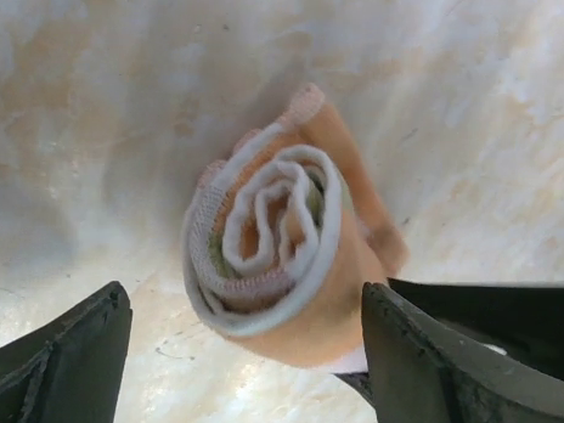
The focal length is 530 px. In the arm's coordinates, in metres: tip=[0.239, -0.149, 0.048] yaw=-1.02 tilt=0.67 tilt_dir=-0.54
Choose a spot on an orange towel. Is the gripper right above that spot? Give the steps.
Orange towel: at (291, 235)
Where the gripper would land: (244, 296)
Offset right in the image ≈ 0.014 m
Offset up in the image ≈ 0.017 m
Image right, in the arm's axes = (cos(yaw), sin(yaw)) = (cos(-1.02), sin(-1.02)) = (0.523, -0.852)
Image up, in the arm's axes = (-sin(yaw), cos(yaw)) = (0.852, 0.523)
Move = offset right × image right + offset up × image up = 0.014 × (0.523, -0.852) + 0.017 × (0.852, 0.523) = (0.022, -0.003) m
New position = tip + move = (0.239, -0.149) + (0.022, -0.003) = (0.261, -0.152) m
Distance to move = √(0.022² + (-0.003)²) = 0.022 m
Lined up (within 0.02 m)? 0.022 ≥ 0.02, so no
